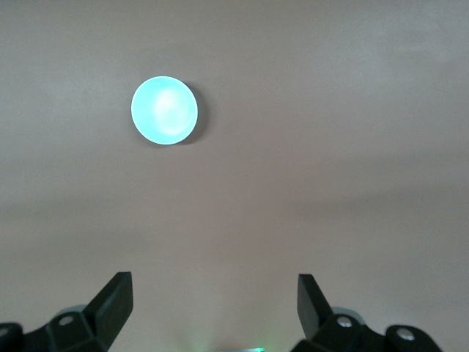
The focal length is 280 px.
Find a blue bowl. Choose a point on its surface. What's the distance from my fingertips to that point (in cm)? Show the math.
Where the fingertips would meet: at (217, 280), depth: about 16.4 cm
Blue bowl: at (165, 111), depth: about 54.4 cm
Ahead = object depth - fingertip depth = 54.4 - 16.4 = 38.0 cm
Right of the fingertips: about -12.6 cm
Down from the fingertips: about -18.6 cm
Straight-line distance = sqrt(ahead^2 + right^2 + down^2) = sqrt(38.0^2 + (-12.6)^2 + (-18.6)^2) = 44.1 cm
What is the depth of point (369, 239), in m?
0.607
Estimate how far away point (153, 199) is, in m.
0.591
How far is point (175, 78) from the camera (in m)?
0.535
